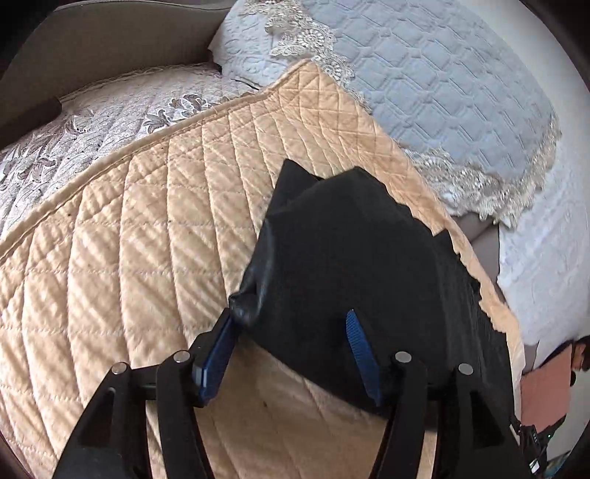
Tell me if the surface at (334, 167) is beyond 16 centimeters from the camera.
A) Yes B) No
A)
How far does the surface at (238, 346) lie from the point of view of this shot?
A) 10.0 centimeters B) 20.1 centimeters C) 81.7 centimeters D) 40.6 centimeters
A)
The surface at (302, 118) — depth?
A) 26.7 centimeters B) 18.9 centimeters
A)
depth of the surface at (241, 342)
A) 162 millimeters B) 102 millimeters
B)
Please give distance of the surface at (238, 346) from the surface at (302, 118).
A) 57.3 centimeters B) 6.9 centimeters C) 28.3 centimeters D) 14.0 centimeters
C)
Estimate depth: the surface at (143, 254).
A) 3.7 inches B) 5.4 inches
A)
